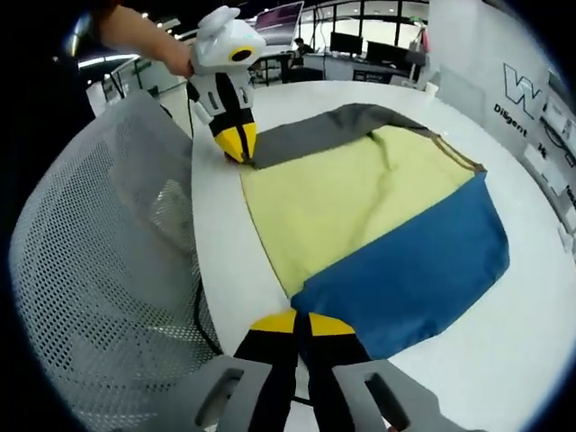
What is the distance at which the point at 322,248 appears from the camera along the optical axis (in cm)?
16.5

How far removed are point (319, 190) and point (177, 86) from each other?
7.255 m

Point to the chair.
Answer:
(99, 270)

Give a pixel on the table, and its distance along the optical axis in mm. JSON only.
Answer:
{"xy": [225, 256], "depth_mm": 163}

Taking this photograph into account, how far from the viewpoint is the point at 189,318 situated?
13.3cm

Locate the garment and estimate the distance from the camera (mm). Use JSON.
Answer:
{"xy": [378, 207], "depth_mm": 193}

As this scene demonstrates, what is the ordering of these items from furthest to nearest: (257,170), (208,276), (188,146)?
1. (188,146)
2. (257,170)
3. (208,276)

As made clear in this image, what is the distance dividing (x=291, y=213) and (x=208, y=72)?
0.659 ft

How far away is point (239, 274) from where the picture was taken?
0.152m

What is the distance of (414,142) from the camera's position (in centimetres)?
27.5

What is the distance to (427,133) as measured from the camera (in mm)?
312

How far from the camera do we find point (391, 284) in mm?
132

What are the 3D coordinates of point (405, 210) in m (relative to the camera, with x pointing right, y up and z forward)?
(0.120, 0.016, 0.191)

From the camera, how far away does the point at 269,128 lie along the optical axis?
0.304m

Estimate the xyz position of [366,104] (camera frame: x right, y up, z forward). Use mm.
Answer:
(132, 235, 302)

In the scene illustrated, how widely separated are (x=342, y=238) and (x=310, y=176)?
0.090 m

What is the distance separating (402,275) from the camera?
0.137 meters

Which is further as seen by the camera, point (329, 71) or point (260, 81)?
point (260, 81)

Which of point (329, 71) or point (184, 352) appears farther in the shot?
point (329, 71)

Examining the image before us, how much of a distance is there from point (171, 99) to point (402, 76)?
206.50 inches
